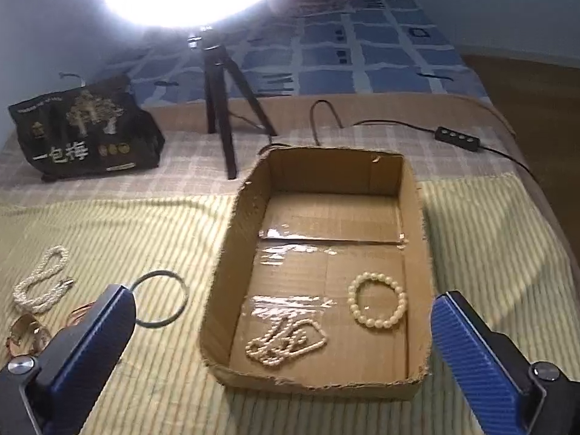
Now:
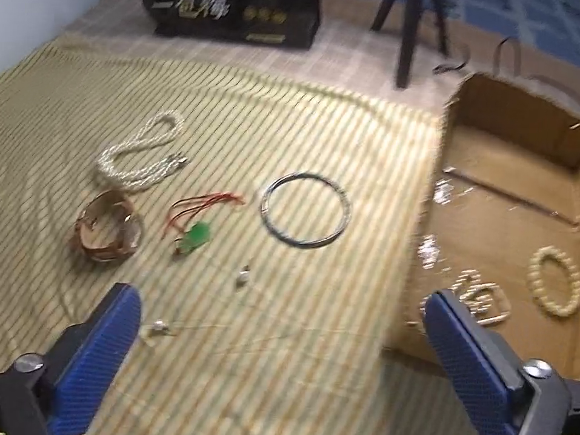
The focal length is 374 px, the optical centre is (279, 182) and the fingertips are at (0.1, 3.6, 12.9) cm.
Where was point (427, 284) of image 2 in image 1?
[252, 332]
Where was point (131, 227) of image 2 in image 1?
[42, 337]
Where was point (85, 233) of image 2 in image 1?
[13, 347]
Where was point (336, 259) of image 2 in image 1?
[180, 330]
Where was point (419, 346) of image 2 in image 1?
[248, 381]
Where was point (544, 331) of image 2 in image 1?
[371, 344]
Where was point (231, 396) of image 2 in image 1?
out of view
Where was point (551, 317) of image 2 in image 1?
[376, 330]
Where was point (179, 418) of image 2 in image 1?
out of view
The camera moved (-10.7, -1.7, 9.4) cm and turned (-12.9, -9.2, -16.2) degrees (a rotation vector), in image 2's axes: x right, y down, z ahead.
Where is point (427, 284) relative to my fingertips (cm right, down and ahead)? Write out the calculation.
Match in image 1: (252, 332)
Lens distortion: too large to triangulate
Depth ≈ 24.7 cm
Right of the camera ≈ 10.6 cm
Down from the camera ≈ 7.4 cm
Offset = (right, down, depth) − fingertips = (10.6, 7.4, 24.7) − (0.1, 3.6, 12.9) = (10.5, 3.8, 11.8) cm
Would closing now pinch that exact spot? no
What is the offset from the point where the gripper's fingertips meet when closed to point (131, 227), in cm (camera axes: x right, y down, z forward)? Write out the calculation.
Match in image 1: (42, 337)
Lens distortion: too large to triangulate
Depth ≈ 27.5 cm
Right of the camera ≈ -11.6 cm
Down from the camera ≈ 3.6 cm
Offset = (right, down, depth) − fingertips = (-11.6, 3.6, 27.5) − (0.1, 3.6, 12.9) = (-11.7, 0.0, 14.6) cm
Would closing now pinch that exact spot? no
